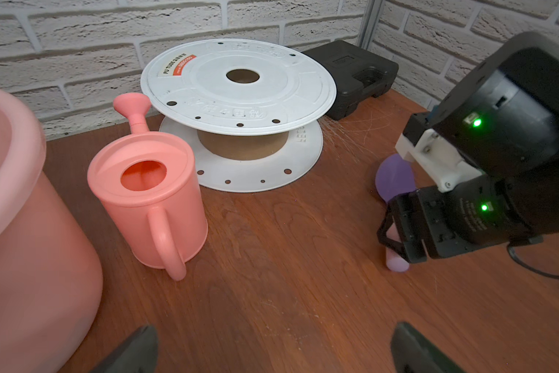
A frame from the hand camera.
What's the remaining forward stroke to the pink watering can at (141, 175)? Tell me briefly.
Around 0.16 m to go.
Can you tell how far the pink bucket at (14, 259) is from the camera? Tell me briefly.
Close to 0.15 m.
Which direction, left or right, aligns the end effector with the pink bucket at (14, 259)? Tell me briefly.
Left for the pink bucket at (14, 259).
